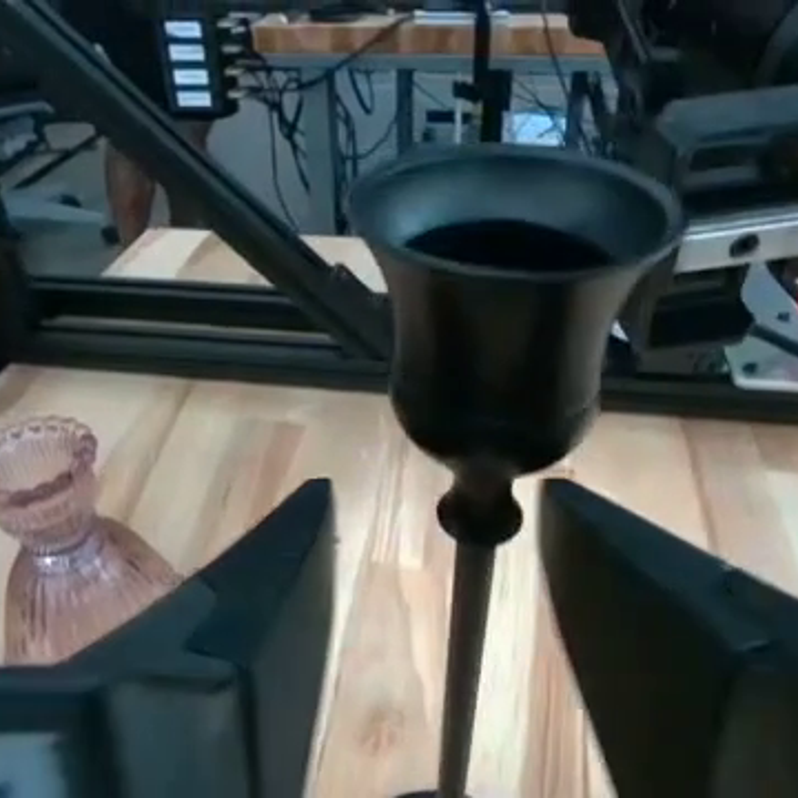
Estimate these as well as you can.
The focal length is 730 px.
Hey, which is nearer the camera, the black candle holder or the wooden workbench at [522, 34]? the black candle holder
